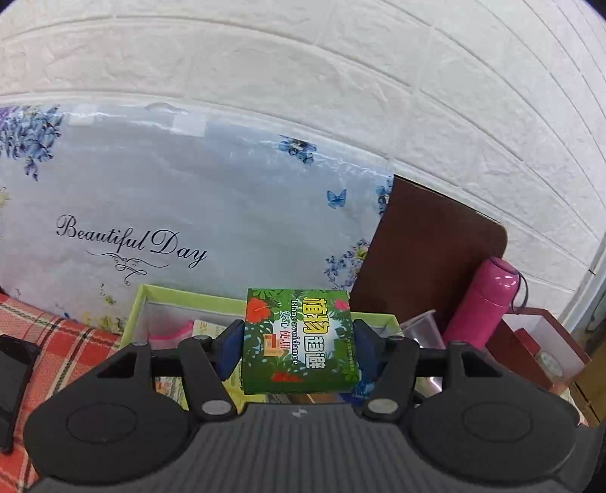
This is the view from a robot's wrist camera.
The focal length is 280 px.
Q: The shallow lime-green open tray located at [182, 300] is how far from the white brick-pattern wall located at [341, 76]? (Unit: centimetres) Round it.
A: approximately 26 centimetres
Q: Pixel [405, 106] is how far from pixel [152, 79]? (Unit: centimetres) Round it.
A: approximately 24 centimetres
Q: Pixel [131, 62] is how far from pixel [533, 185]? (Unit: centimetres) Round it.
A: approximately 51 centimetres
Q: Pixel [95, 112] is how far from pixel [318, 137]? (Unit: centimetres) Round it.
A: approximately 21 centimetres
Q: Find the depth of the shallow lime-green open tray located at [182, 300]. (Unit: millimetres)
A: approximately 256 millimetres
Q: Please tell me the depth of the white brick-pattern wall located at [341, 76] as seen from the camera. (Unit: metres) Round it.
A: approximately 0.22 metres
